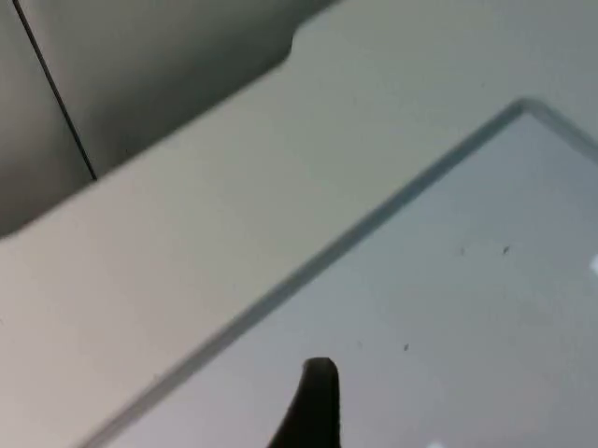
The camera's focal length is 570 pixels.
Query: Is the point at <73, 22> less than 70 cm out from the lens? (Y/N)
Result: Y
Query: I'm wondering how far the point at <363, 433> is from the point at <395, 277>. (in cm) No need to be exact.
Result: Around 13 cm.
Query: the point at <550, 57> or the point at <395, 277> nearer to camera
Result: It's the point at <395, 277>.
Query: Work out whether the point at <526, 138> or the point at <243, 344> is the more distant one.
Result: The point at <526, 138>, it's more distant.
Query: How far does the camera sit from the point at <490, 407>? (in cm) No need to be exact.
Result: 45 cm.
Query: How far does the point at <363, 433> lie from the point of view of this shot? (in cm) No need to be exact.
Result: 43 cm.
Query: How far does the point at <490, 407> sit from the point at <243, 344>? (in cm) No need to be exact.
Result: Roughly 20 cm.
